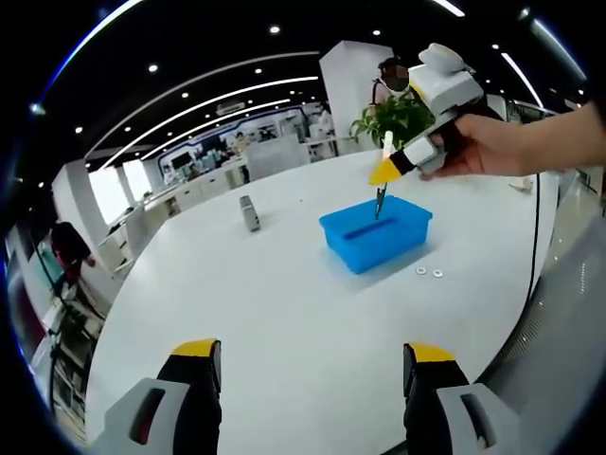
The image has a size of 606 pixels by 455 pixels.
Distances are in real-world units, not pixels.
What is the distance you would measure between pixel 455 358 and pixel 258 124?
5800 mm

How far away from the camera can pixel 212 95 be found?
10.333 ft

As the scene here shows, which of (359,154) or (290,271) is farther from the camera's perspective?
(359,154)

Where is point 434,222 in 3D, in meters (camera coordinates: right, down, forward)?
(0.253, -0.049, 0.366)

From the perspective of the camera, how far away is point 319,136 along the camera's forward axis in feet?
10.739

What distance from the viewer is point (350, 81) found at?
2367 mm

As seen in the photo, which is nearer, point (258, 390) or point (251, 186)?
point (258, 390)

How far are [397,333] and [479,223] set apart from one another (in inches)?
12.98

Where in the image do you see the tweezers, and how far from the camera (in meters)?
[380,198], 0.248 meters

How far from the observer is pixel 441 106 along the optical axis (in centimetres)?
12.9

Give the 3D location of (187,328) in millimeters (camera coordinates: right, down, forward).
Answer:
(-208, 137, 262)

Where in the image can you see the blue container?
(373, 236)

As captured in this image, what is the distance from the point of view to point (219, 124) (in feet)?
14.149

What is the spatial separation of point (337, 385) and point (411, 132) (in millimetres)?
720

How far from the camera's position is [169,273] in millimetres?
423

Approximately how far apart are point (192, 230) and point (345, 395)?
0.699m

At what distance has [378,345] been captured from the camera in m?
0.195

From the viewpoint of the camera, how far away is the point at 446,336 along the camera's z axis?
0.572ft

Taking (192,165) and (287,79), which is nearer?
(287,79)
